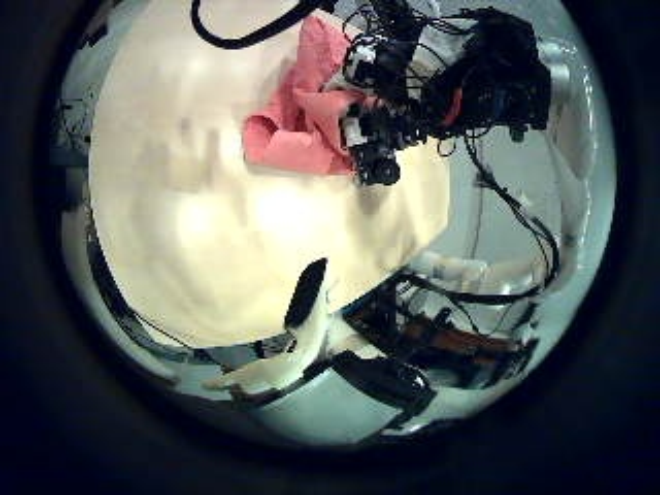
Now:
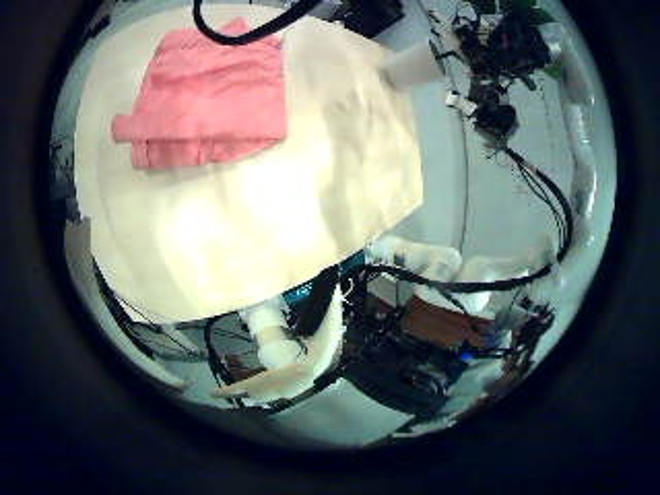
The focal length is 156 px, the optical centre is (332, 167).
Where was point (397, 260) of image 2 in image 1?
[436, 272]
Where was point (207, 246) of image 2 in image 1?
[299, 262]
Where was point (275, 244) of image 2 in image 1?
[357, 256]
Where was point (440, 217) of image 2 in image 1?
[452, 240]
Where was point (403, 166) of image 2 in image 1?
[439, 191]
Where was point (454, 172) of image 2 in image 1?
[470, 199]
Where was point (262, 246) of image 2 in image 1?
[347, 259]
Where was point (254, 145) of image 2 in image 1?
hidden
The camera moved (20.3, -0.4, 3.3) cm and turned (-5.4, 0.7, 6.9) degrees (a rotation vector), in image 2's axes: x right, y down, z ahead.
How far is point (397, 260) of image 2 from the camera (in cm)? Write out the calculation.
Same point in image 1: (436, 272)
Lens distortion: too large to triangulate
Depth by eye ≈ 43.6 cm
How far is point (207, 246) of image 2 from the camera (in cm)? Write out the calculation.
Same point in image 1: (299, 262)
Lens distortion: too large to triangulate
Depth by eye ≈ 23.1 cm
